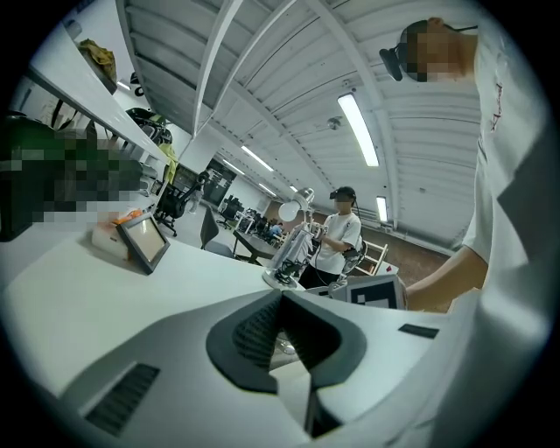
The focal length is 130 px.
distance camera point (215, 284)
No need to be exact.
~12 in
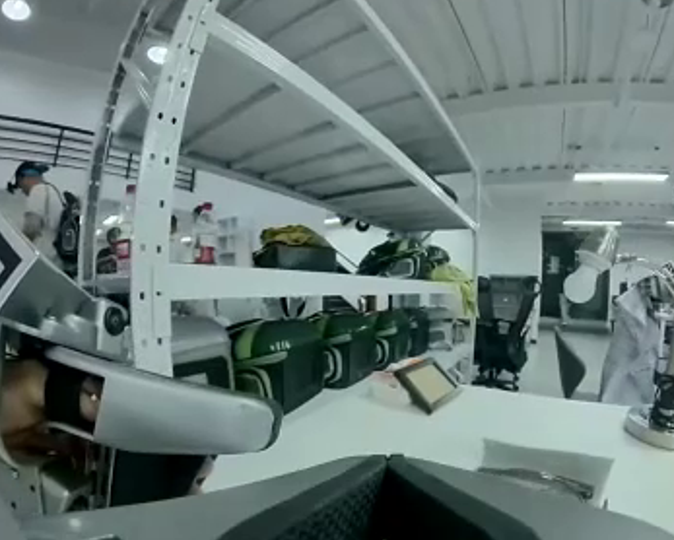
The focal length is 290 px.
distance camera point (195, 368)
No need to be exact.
~25 in
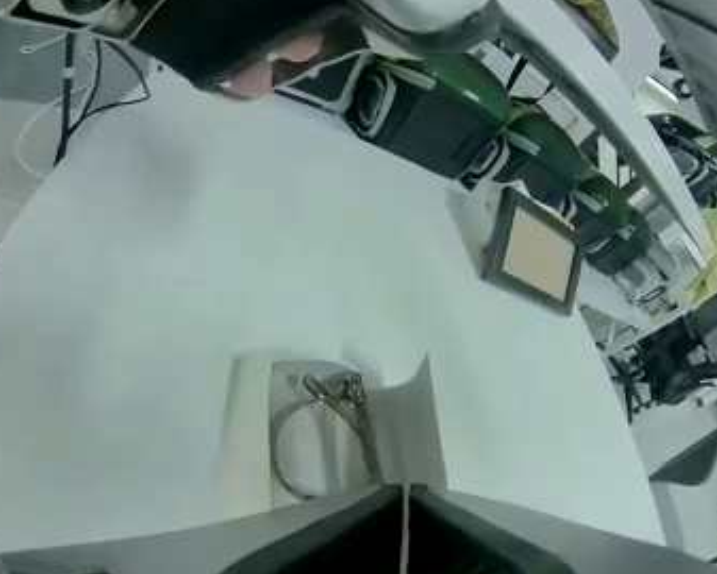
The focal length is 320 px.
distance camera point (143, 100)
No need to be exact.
~10 in
